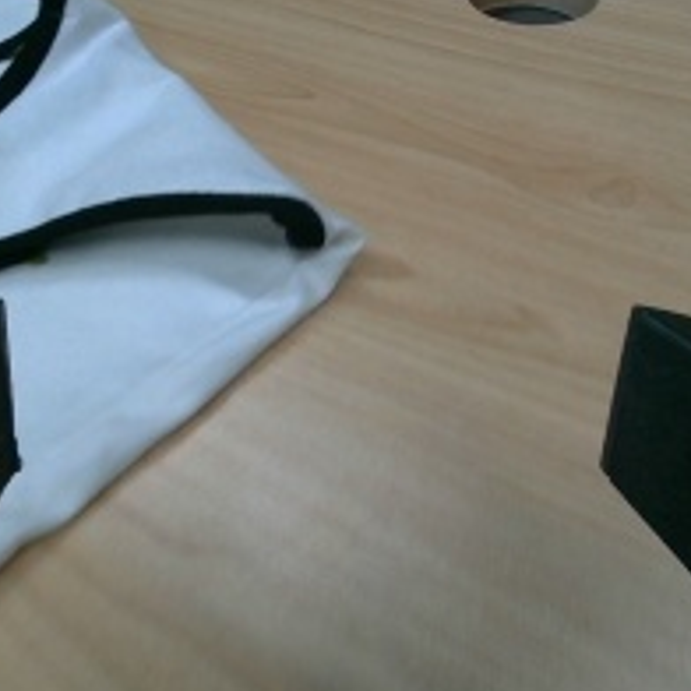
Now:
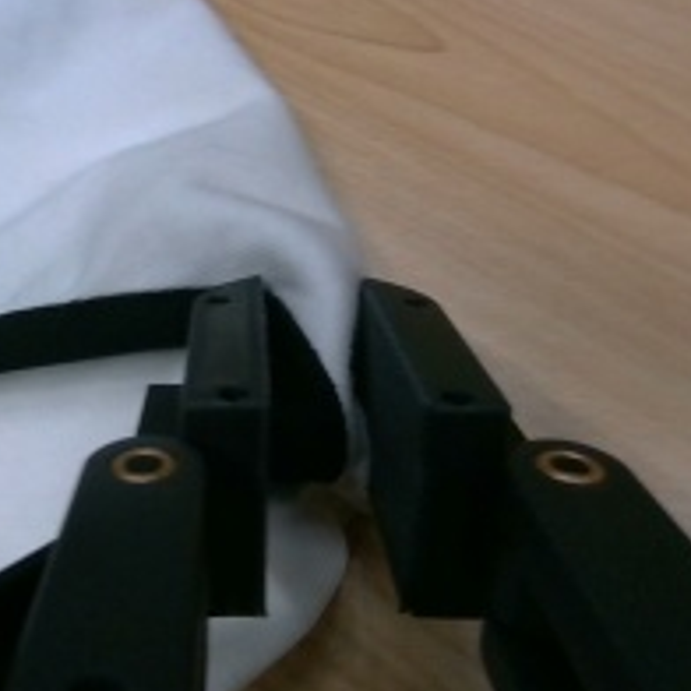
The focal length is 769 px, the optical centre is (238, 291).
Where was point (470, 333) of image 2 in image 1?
[336, 210]
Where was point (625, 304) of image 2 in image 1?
[411, 191]
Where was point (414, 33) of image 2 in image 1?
[297, 90]
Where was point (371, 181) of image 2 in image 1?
[281, 155]
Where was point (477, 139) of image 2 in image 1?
[334, 133]
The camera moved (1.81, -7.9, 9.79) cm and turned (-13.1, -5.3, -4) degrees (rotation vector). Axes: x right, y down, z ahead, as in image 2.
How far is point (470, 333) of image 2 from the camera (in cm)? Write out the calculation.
Same point in image 1: (336, 210)
Lens distortion: small
With the camera's turn undone = (336, 210) rotated by (13.1, 5.3, 4) degrees = (429, 32)
Shift in y = 32 - 333 = -301 px
Pixels from centre = 32 - 291 = -259 px
Depth = (focal length * move down - pixels from centre * move ahead) / shift = (769 * (-7.9) - (-259) * 9.79) / (-301) = (-6075.1 - (-2535.61)) / (-301) = -3539.49 / (-301) = 11.8 cm
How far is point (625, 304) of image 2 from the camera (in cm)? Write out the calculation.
Same point in image 1: (411, 191)
Lens distortion: small
With the camera's turn undone = (411, 191) rotated by (13.1, 5.3, 4) degrees = (514, 14)
Shift in y = 14 - 304 = -290 px
Pixels from centre = 14 - 291 = -277 px
Depth = (focal length * move down - pixels from centre * move ahead) / shift = (769 * (-7.9) - (-277) * 9.79) / (-290) = (-6075.1 - (-2711.83)) / (-290) = -3363.27 / (-290) = 11.6 cm
